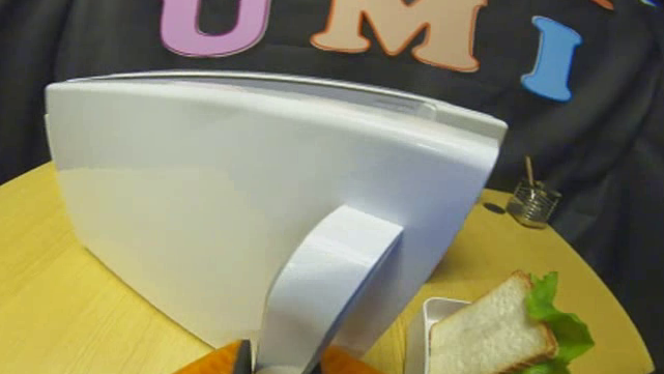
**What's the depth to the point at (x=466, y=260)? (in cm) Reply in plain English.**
From the lens, the point at (x=466, y=260) is about 48.1 cm away.

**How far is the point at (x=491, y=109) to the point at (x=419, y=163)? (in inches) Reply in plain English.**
Straight-line distance, the point at (x=491, y=109) to the point at (x=419, y=163): 28.9 in.

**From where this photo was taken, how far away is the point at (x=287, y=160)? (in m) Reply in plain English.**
Along the camera's viewing axis, the point at (x=287, y=160) is 0.109 m out.

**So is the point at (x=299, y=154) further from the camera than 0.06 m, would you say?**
Yep.

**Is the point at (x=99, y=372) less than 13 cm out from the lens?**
Nope.

